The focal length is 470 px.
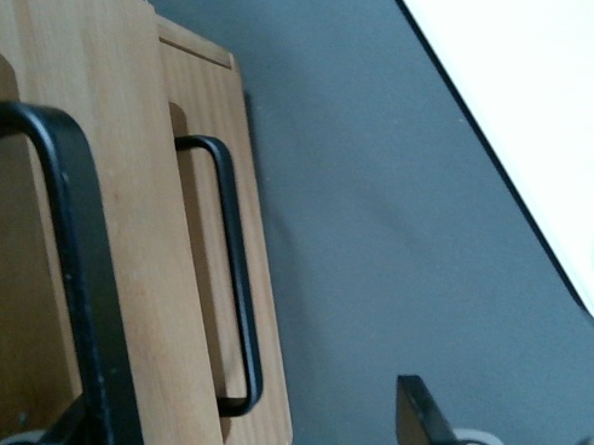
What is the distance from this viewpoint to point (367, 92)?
36.3 centimetres

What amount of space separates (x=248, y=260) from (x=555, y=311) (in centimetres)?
23.0

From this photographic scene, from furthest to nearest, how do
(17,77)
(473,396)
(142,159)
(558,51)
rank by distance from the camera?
(473,396) → (558,51) → (142,159) → (17,77)

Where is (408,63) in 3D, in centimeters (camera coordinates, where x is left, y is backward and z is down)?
(-8.3, -35.0, -11.9)

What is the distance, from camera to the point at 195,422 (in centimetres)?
21.7

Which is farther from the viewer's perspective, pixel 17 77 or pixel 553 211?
pixel 553 211

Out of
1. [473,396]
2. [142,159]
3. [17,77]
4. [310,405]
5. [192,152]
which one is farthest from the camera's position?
[310,405]

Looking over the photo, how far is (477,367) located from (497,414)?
0.134ft

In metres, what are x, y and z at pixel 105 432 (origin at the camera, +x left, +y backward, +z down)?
(0.048, -0.114, 0.052)

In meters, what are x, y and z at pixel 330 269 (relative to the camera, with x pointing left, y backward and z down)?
(-0.028, -0.394, 0.039)

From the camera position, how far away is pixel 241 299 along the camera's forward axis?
0.273 metres

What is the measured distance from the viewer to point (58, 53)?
169 millimetres

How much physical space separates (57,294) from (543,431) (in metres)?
0.365

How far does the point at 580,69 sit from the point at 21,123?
0.337 meters

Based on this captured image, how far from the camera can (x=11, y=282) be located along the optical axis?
0.134 metres

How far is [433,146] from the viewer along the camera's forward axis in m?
0.353

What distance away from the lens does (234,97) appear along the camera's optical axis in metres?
0.362

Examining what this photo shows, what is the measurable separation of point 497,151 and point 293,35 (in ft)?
0.593

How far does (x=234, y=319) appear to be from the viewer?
314mm

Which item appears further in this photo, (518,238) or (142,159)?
(518,238)

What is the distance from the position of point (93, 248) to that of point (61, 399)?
0.203 feet

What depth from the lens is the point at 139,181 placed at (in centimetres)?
20.3

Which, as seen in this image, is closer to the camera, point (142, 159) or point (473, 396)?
point (142, 159)
